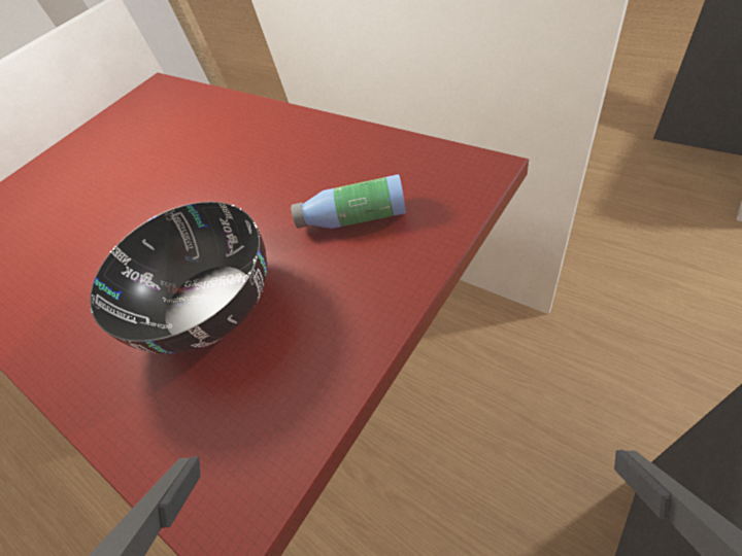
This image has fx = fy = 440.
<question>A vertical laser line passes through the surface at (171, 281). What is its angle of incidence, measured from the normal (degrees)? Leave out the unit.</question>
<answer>41</answer>
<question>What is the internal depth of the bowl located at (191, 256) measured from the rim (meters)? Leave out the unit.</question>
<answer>0.073</answer>
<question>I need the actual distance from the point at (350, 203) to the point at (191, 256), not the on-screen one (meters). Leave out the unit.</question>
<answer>0.209</answer>
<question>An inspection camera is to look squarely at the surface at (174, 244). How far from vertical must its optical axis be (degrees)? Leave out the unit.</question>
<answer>62</answer>
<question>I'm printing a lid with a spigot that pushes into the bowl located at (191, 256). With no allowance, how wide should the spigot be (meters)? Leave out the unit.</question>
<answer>0.180</answer>
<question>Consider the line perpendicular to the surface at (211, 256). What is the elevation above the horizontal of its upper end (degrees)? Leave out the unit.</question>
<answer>48</answer>
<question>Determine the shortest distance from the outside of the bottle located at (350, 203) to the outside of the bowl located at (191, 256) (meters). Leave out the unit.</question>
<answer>0.053</answer>
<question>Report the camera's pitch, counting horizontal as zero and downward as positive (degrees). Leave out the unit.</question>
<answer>51</answer>
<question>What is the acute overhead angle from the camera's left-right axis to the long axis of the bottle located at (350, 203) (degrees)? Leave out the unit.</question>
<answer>6</answer>
